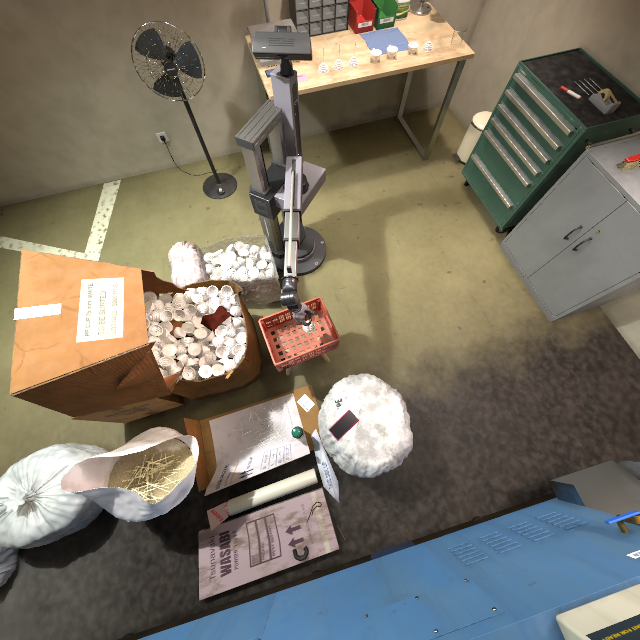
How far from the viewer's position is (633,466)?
1.45 m

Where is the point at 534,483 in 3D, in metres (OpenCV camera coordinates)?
(1.344, 1.024, 1.813)

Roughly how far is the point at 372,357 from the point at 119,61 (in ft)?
9.18

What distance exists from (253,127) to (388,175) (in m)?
1.71

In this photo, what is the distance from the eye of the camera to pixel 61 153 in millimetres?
2468

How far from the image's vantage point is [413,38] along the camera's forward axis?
2120mm

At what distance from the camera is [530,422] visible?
1947 mm

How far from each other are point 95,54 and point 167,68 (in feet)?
2.23

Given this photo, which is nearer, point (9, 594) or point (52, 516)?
point (52, 516)

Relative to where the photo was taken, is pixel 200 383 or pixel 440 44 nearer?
pixel 200 383

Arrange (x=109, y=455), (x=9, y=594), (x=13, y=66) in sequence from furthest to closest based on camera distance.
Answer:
(x=13, y=66) > (x=9, y=594) > (x=109, y=455)

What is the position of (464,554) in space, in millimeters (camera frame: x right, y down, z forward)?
(612, 993, 1225)

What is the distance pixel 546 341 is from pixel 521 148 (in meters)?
1.39

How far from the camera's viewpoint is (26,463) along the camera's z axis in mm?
1587

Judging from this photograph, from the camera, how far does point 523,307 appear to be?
7.431 ft

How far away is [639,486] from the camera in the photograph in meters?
1.42

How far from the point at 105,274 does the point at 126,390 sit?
0.55 m

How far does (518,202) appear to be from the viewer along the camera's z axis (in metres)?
2.16

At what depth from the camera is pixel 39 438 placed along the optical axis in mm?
1937

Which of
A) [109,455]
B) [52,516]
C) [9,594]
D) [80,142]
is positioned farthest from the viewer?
[80,142]

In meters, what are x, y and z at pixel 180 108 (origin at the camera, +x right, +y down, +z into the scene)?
(-1.178, -1.786, 2.444)

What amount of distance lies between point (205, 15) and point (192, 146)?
97.4 centimetres

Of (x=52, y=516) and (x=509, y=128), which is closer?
(x=52, y=516)
